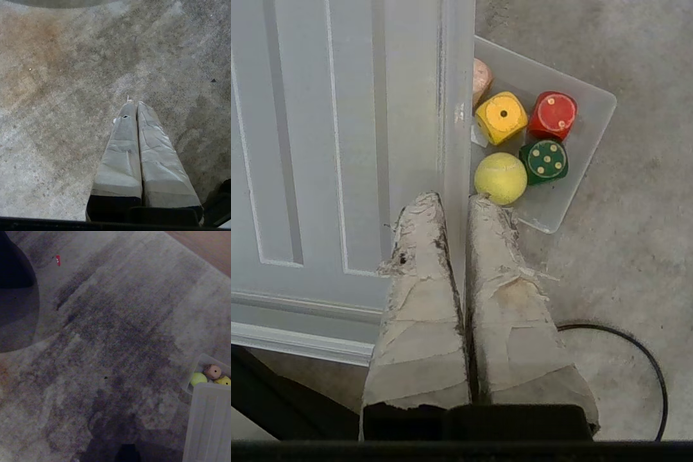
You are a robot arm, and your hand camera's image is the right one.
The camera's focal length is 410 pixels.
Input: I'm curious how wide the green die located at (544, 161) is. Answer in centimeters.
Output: 5.2 centimeters.
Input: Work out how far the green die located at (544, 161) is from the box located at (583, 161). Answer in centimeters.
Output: 4.5 centimeters.
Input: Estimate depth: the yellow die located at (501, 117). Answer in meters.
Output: 0.505 meters.
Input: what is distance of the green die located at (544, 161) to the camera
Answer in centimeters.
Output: 50.0 centimeters.
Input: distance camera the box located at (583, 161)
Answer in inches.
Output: 18.9 inches.
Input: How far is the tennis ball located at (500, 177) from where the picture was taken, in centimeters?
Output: 50.0 centimeters.
